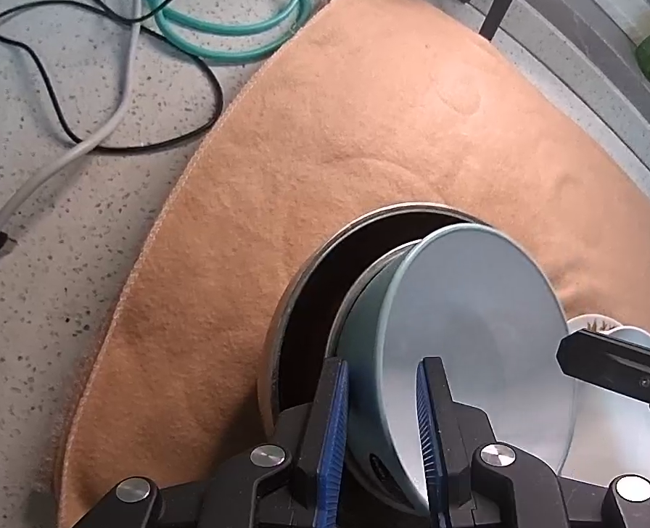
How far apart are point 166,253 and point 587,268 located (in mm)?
312

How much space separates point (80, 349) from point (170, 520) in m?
0.160

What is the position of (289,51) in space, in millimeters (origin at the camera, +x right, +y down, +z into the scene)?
(-25, -132, 256)

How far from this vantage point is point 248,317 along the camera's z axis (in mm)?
207

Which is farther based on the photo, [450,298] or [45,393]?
[45,393]

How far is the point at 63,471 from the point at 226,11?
1.038 feet

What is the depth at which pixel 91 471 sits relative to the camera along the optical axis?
156mm

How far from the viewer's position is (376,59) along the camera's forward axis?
0.293m

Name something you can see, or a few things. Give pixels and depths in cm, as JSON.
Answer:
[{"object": "pale blue bowl", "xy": [467, 325], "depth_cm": 16.6}, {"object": "dark metal bowl", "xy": [315, 281], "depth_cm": 14.9}]

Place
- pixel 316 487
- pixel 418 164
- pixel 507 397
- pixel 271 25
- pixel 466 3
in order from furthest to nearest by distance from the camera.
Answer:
pixel 466 3
pixel 271 25
pixel 418 164
pixel 507 397
pixel 316 487

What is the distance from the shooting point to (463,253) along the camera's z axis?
0.154m

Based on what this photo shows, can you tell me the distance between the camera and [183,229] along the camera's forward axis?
202 millimetres

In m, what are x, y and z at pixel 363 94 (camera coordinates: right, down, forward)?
(0.023, -0.111, 0.277)

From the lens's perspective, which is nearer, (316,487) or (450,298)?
(316,487)

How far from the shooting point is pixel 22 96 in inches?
8.51

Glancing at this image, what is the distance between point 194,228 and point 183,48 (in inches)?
5.74

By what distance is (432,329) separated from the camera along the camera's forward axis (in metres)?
0.158

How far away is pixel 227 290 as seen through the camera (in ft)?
0.677
